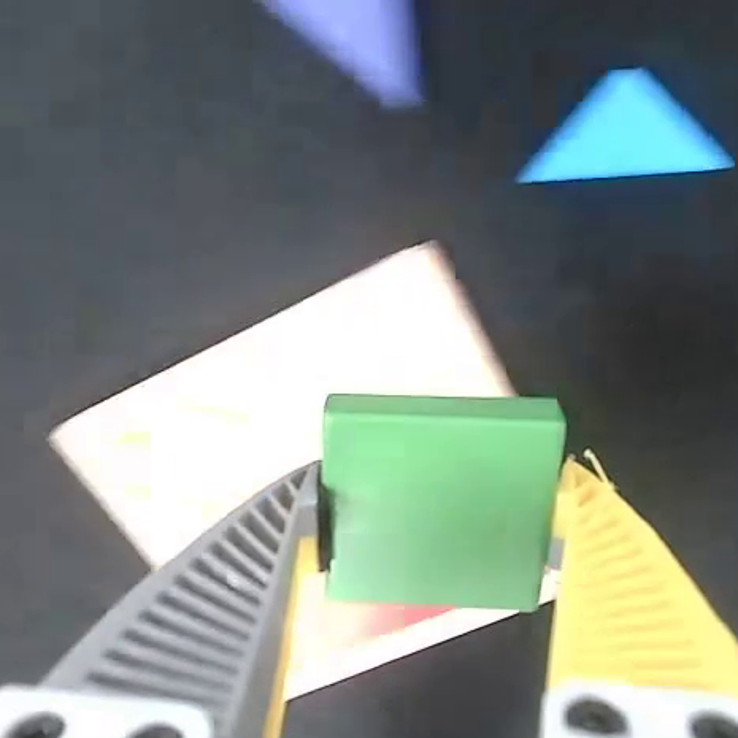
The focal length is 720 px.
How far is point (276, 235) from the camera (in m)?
0.193
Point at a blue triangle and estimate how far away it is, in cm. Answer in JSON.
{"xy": [629, 130], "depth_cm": 17.8}
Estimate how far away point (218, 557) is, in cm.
10.1
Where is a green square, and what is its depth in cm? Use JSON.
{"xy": [421, 535], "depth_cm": 12.1}
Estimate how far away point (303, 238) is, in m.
0.193
